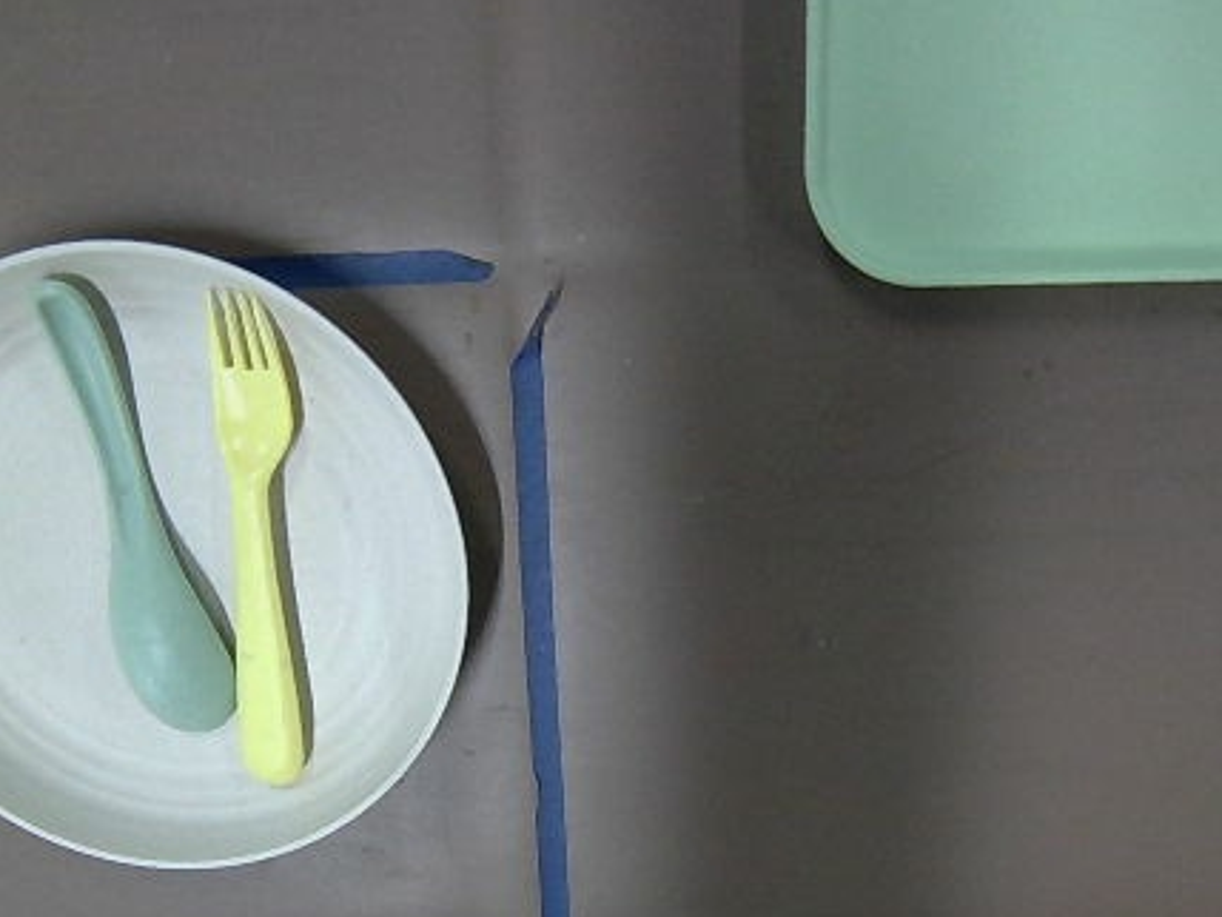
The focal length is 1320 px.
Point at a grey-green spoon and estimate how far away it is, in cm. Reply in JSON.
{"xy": [146, 542], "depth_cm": 41.8}
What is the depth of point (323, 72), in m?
0.382
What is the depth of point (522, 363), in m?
0.407
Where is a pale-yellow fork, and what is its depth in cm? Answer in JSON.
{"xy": [252, 570], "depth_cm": 41.7}
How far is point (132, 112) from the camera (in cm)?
38.7
